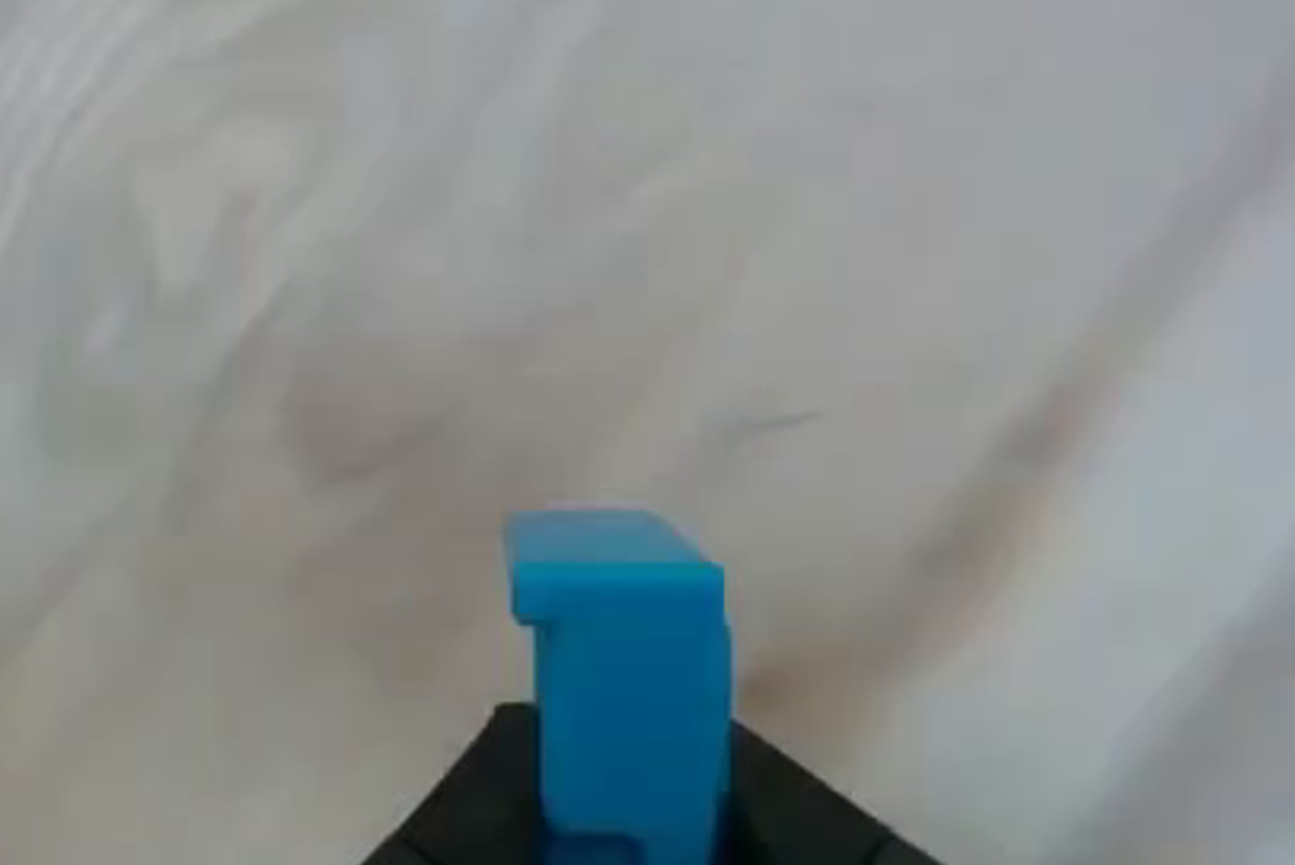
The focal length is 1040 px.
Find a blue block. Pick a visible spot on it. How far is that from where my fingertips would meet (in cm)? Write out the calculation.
Where the fingertips would meet: pixel (598, 739), depth: about 11.0 cm
Blue block: pixel (614, 726), depth: about 8.0 cm
Ahead = object depth - fingertip depth = 8.0 - 11.0 = -3.0 cm
Right of the fingertips: about -0.1 cm
Down from the fingertips: about -0.6 cm
Total distance = sqrt(ahead^2 + right^2 + down^2) = sqrt((-3.0)^2 + (-0.1)^2 + (-0.6)^2) = 3.1 cm
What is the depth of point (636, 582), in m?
0.08
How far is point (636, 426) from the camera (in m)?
0.14
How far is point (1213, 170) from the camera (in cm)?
14.3
